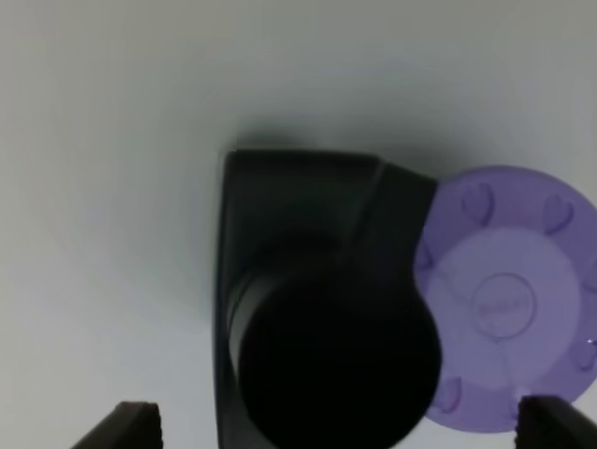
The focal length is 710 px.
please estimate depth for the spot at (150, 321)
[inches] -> Around 8.7 in
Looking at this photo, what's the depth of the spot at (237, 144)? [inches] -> Around 8.7 in
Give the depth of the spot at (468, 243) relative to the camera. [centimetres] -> Around 18.8 cm
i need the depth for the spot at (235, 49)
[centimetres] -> Around 21.8 cm
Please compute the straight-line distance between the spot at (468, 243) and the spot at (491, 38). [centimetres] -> Around 7.8 cm
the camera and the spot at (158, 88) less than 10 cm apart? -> No
